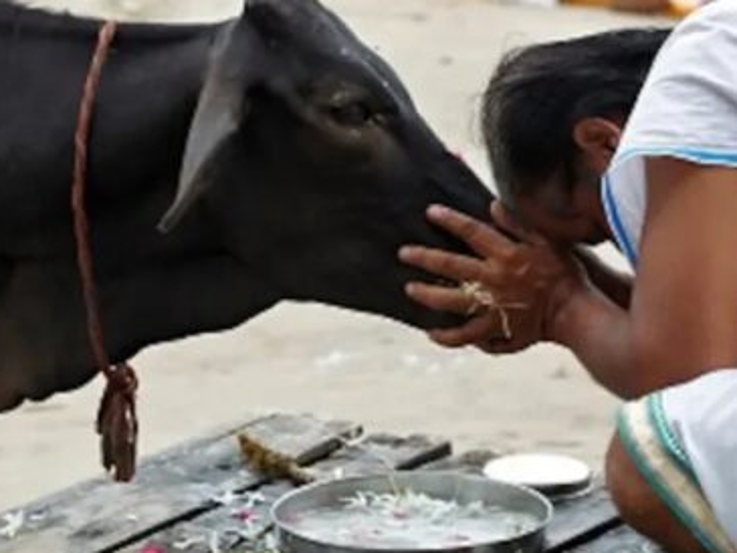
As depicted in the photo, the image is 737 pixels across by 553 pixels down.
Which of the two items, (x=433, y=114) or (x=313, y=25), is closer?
(x=313, y=25)

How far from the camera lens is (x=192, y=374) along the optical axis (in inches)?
230

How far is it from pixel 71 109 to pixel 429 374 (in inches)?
101

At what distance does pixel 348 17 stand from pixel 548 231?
6555 mm

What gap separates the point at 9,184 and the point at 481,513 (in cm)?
90

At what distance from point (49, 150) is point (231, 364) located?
8.79 feet

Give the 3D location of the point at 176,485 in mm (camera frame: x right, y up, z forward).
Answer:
(-309, -337, 3865)

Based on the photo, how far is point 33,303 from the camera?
336cm

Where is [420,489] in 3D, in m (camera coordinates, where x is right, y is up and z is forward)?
(0.08, -0.33, 3.72)

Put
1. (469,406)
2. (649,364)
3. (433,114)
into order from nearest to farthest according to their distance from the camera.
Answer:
(649,364) → (469,406) → (433,114)

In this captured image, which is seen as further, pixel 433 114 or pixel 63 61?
pixel 433 114

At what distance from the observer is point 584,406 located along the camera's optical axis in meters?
5.50

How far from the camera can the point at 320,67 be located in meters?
3.21

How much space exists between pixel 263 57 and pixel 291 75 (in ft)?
0.15

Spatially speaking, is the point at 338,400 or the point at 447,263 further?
the point at 338,400

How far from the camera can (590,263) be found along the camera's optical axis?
3.26 m

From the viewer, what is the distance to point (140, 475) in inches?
154

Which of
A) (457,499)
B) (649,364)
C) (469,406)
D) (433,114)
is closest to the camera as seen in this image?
(649,364)

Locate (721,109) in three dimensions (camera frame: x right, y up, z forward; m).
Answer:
(0.42, 0.20, 2.87)

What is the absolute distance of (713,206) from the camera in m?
2.86

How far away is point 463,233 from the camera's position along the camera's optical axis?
3.17 m

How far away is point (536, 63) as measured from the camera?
123 inches

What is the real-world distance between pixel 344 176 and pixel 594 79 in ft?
1.22
